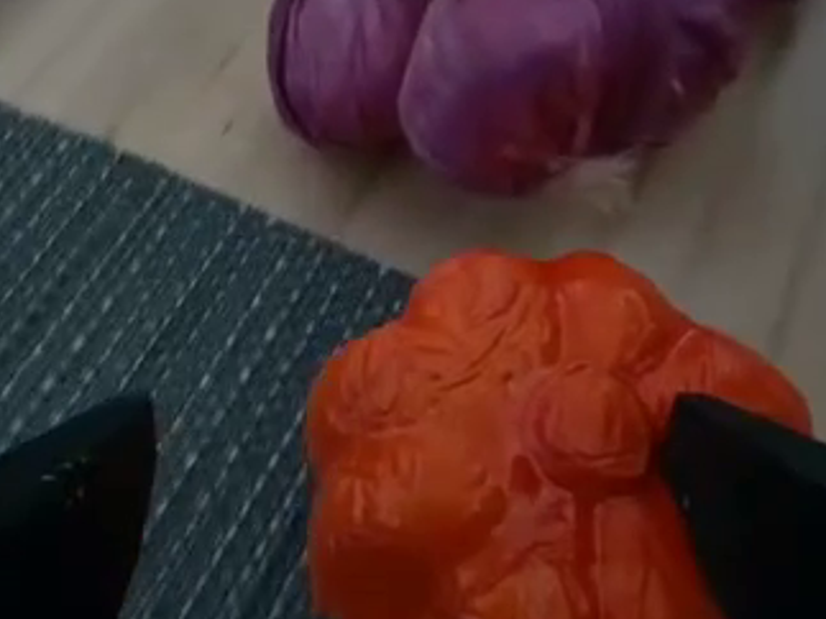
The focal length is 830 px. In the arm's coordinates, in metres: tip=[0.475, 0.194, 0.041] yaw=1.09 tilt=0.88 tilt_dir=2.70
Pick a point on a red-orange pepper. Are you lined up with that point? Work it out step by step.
Red-orange pepper: pixel (540, 479)
Spot straight below the gripper: (429, 441)
Error right in the image ≈ 0.014 m
Error up in the image ≈ -0.006 m
Image right, in the arm's axes = (cos(yaw), sin(yaw)) = (cos(1.09), sin(1.09)) = (0.462, 0.887)
Image up, in the arm's axes = (-sin(yaw), cos(yaw)) = (-0.887, 0.462)
Move = error right × image right + error up × image up = 0.014 × (0.462, 0.887) + (-0.006) × (-0.887, 0.462) = (0.012, 0.010) m
New position = tip + move = (0.475, 0.194) + (0.012, 0.010) = (0.487, 0.204) m
Length of the move = √(0.012² + 0.010²) = 0.016 m
Lined up (within 0.02 m)? 0.016 < 0.02, so yes
